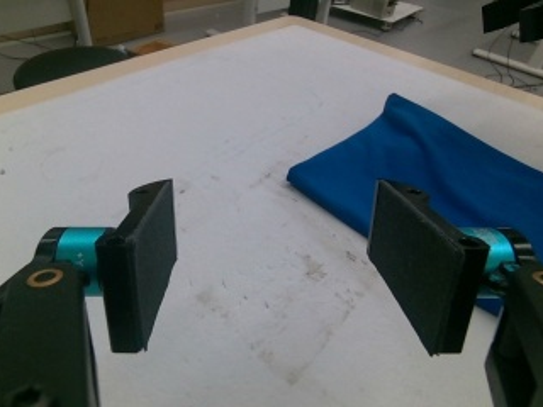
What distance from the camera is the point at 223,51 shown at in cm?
51.4

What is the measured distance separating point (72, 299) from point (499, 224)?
322mm

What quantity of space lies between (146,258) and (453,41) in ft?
9.843

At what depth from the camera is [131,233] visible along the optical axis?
75 mm

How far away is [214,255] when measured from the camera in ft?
0.822

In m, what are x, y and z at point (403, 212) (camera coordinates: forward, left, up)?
(0.096, -0.033, -0.002)

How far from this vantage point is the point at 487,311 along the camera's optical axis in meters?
0.246

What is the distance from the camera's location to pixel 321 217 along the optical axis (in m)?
0.290

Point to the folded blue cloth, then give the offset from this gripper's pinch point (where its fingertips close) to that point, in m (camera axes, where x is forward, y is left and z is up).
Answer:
(475, 182), offset (0.227, -0.179, 0.021)

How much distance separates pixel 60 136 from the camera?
0.327 m

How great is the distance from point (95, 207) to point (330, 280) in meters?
0.178

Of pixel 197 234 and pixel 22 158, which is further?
pixel 22 158

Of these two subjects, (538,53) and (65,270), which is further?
(538,53)

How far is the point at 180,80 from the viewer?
43.5 centimetres

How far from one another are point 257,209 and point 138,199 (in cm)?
19.7

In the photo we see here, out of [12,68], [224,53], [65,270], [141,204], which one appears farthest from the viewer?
[12,68]

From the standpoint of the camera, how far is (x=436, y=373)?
0.690ft

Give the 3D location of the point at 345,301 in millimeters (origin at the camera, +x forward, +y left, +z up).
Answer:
(238, -46, -62)
